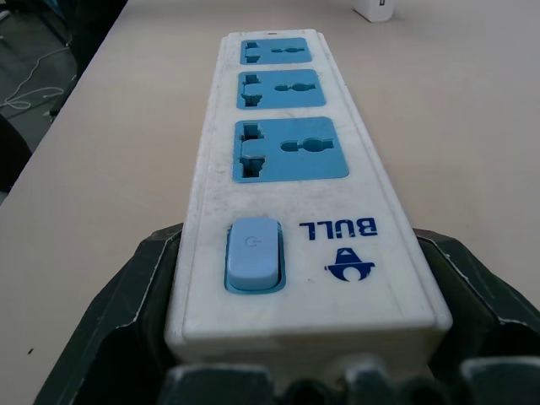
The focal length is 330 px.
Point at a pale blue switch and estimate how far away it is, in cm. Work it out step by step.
Location: (252, 254)
Edges: (253, 217), (253, 292)
Size in pixels = 292 - 217 = 75 px
Actual size ≈ 1.6 cm
Distance = focal length * actual size / size in pixels = 330 * 1.6 / 75 = 7.0 cm
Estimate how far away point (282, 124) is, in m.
0.110
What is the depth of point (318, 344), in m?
0.062
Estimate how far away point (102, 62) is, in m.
0.258
